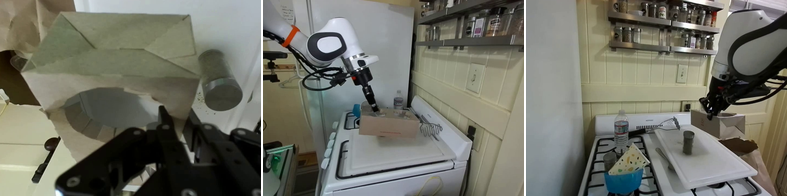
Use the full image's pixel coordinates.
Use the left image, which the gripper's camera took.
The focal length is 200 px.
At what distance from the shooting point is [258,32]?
0.27 m

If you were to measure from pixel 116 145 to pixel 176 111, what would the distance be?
56 mm

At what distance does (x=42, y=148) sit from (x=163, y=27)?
779 millimetres

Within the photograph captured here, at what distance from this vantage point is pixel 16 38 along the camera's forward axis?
0.45m

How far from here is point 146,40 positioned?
0.465 feet

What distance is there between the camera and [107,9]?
28.5 cm

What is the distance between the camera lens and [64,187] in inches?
3.14

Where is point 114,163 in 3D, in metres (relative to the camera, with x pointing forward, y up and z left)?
(0.099, -0.032, 0.008)

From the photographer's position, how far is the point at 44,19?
1.577ft

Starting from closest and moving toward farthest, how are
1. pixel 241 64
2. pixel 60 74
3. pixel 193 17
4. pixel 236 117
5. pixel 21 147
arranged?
pixel 60 74 → pixel 193 17 → pixel 241 64 → pixel 236 117 → pixel 21 147

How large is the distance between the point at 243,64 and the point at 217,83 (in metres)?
0.11

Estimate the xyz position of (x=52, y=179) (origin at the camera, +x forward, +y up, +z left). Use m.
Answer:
(0.559, -0.225, 0.215)

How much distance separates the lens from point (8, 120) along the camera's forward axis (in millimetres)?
932

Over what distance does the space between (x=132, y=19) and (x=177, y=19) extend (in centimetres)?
3.6

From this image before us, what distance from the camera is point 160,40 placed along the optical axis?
0.463 feet

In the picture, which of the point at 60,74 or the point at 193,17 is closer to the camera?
the point at 60,74

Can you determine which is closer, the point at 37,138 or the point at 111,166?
the point at 111,166
